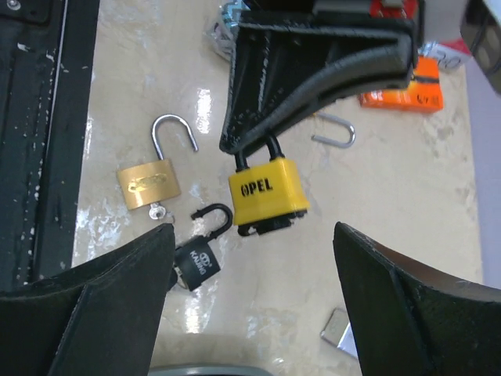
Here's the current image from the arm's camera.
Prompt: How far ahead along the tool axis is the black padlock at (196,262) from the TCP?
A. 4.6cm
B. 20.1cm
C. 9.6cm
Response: C. 9.6cm

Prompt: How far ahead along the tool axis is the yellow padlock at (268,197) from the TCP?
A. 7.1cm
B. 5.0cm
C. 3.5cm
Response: C. 3.5cm

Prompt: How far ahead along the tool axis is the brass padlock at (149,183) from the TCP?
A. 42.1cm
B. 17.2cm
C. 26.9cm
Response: B. 17.2cm

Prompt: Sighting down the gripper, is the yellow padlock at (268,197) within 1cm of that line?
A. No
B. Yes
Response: A. No

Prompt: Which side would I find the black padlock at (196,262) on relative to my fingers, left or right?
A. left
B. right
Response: A. left

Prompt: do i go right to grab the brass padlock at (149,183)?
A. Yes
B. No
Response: B. No

